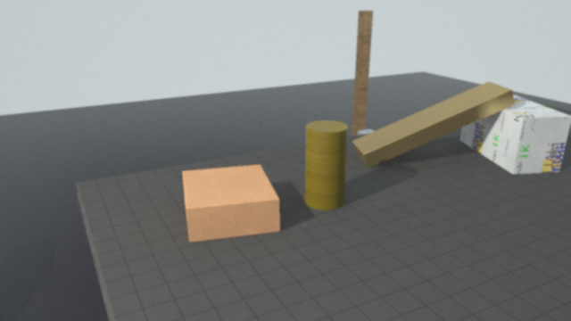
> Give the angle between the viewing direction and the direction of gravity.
~69°
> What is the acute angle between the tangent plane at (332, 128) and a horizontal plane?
~2°
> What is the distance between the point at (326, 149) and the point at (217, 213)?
~12.7 cm
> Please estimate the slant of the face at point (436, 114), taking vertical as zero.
~67°
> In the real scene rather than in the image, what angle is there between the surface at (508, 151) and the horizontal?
~90°
